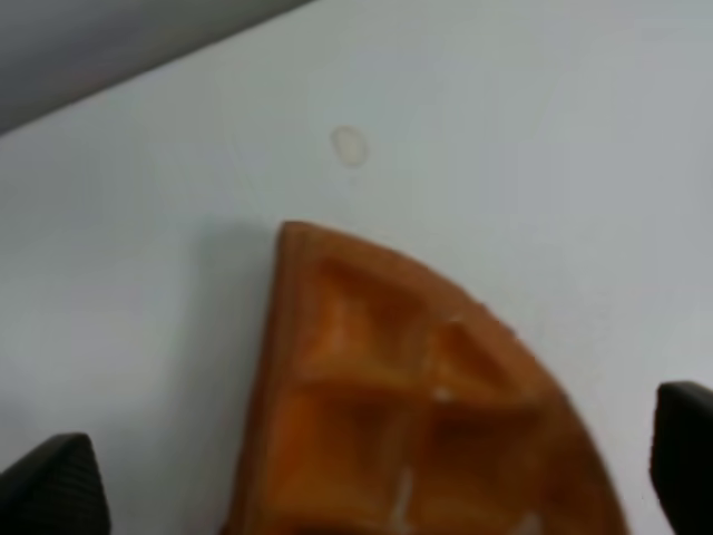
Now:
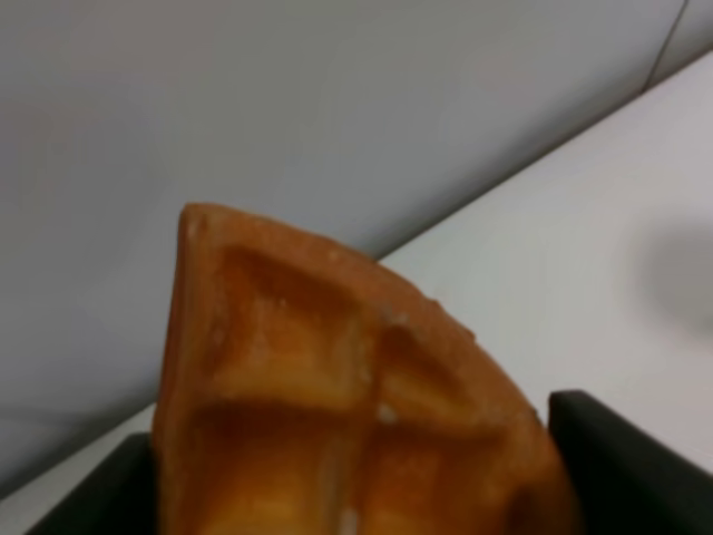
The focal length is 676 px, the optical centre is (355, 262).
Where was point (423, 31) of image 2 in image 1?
out of view
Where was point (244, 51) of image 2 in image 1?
out of view
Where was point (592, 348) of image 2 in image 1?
out of view
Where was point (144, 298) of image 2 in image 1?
out of view
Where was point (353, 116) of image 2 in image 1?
out of view
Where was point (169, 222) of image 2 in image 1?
out of view
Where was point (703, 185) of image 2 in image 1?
out of view
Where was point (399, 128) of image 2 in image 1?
out of view
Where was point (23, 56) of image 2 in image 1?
out of view
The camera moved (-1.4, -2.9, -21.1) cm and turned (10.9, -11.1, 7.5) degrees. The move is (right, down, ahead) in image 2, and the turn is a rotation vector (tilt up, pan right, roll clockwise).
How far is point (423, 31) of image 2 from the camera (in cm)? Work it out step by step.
Same point in image 1: out of view, so can't triangulate
Depth ≈ 27.7 cm
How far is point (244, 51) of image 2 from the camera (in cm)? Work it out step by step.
Same point in image 1: out of view, so can't triangulate
Depth ≈ 22.8 cm
